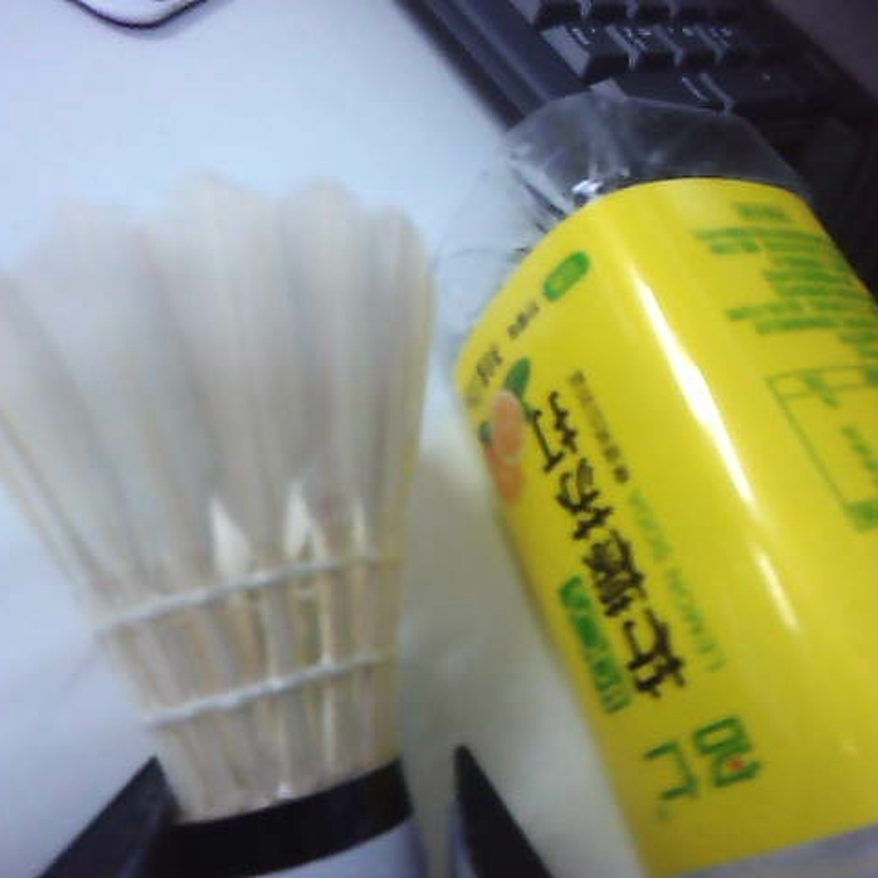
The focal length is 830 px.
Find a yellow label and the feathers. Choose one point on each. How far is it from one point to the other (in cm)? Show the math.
Yellow label: pixel (717, 458), depth ≈ 10.0 cm
Feathers: pixel (216, 551), depth ≈ 8.4 cm
Gap in the image plane ≈ 5.7 cm
Depth gap = 10.0 - 8.4 = 1.6 cm
Distance = √(gap in the image plane² + depth gap²) = √(5.7² + 1.6²) = 5.9 cm
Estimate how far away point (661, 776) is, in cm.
10.5
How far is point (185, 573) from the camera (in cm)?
8.3
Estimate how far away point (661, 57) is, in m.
0.217
